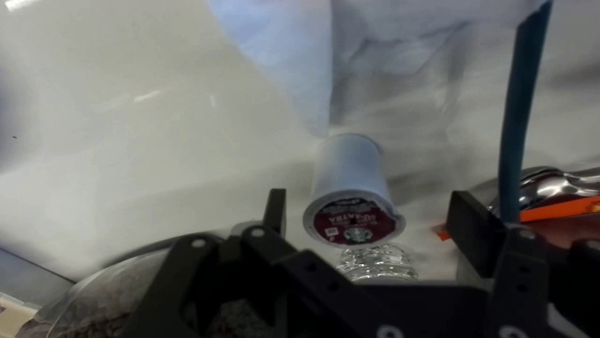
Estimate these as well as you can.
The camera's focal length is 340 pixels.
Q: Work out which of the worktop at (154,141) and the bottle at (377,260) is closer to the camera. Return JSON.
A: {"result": "worktop"}
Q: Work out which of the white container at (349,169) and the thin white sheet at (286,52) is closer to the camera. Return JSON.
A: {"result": "thin white sheet"}
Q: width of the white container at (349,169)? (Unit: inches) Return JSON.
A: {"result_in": 1.7}
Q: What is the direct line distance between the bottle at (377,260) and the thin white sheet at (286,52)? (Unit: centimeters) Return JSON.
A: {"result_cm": 19.6}
